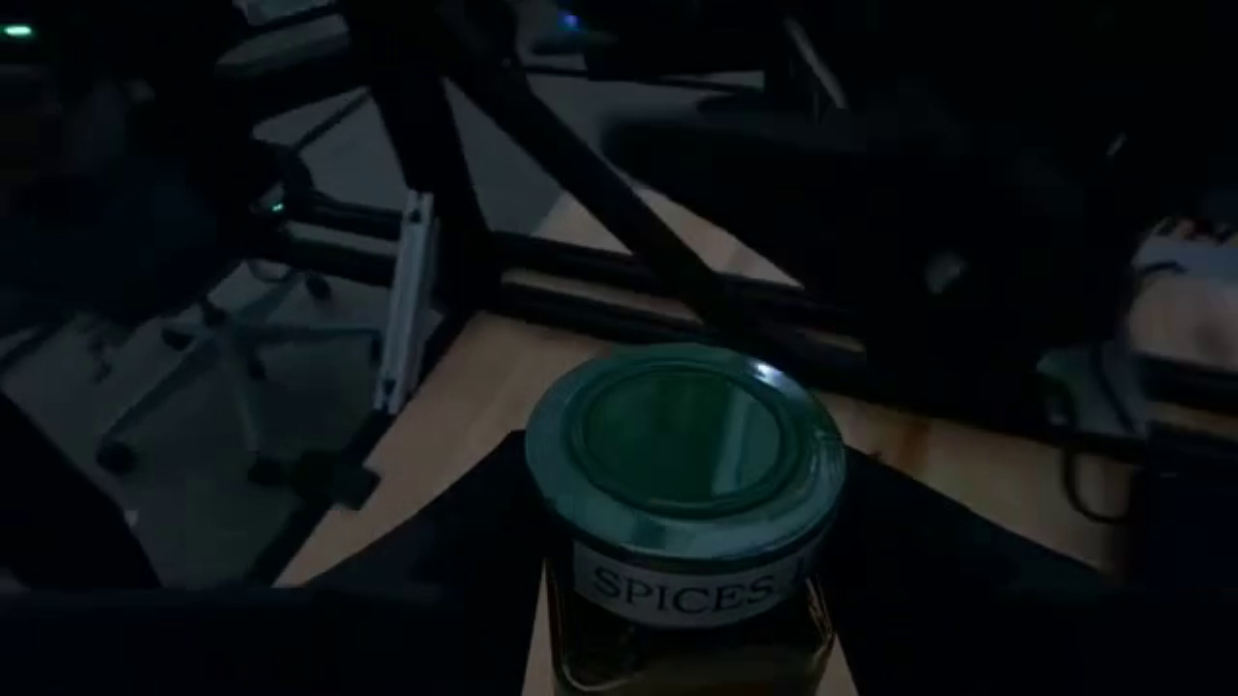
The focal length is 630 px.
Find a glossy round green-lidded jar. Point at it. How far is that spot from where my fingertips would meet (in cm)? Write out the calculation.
Where the fingertips would meet: pixel (686, 458), depth ≈ 10.9 cm
Glossy round green-lidded jar: pixel (685, 451), depth ≈ 8.5 cm
Ahead = object depth - fingertip depth = 8.5 - 10.9 = -2.4 cm
Right of the fingertips ≈ -0.2 cm
Down from the fingertips ≈ -0.5 cm
Distance = √(ahead² + right² + down²) = √((-2.4)² + (-0.2)² + (-0.5)²) = 2.5 cm
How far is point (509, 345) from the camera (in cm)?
47.8
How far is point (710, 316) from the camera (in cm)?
40.1
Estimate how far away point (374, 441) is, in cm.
42.5
